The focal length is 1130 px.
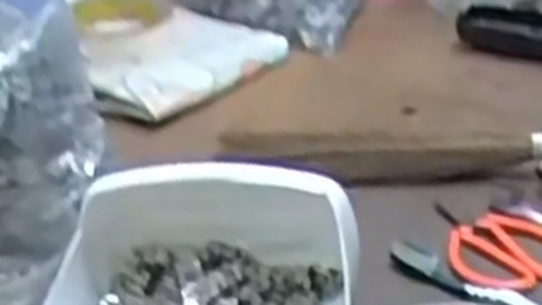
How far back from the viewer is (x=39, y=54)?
26.44 inches

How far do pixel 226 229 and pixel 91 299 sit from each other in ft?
0.26

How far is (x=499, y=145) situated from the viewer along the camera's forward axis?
756 millimetres

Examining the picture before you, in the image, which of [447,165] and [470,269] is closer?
[470,269]

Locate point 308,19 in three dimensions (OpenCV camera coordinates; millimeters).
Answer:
(32, -112, 968)

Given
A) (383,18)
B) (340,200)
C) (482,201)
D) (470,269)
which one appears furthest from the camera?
(383,18)

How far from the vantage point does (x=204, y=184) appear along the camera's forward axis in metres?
0.59

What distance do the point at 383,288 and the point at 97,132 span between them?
202 millimetres

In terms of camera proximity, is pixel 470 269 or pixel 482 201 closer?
pixel 470 269

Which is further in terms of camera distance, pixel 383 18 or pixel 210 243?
pixel 383 18

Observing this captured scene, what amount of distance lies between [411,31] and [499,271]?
1.245 feet

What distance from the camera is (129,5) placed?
0.96 m

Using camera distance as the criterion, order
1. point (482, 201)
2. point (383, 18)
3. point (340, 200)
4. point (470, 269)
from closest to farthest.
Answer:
point (340, 200) → point (470, 269) → point (482, 201) → point (383, 18)

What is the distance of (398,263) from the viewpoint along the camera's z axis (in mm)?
661

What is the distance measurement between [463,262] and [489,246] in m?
0.03

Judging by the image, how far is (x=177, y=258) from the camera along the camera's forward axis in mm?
629

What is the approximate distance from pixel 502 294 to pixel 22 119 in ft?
0.95

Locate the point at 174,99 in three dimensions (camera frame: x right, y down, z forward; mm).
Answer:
(-72, -40, 870)

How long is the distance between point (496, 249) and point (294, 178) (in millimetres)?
159

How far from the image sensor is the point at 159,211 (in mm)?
607

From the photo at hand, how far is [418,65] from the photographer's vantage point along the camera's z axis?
92.6 centimetres

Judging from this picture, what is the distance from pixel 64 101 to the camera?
2.255 feet

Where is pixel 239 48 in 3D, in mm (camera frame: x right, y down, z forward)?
(-25, -84, 938)
